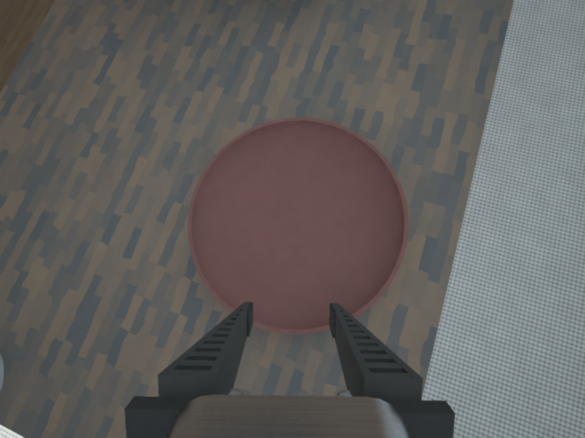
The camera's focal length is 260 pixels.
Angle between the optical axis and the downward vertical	13 deg
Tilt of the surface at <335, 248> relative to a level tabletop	0 deg
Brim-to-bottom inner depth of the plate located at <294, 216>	18 millimetres
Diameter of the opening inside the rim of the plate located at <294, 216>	187 millimetres
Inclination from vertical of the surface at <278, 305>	65 deg
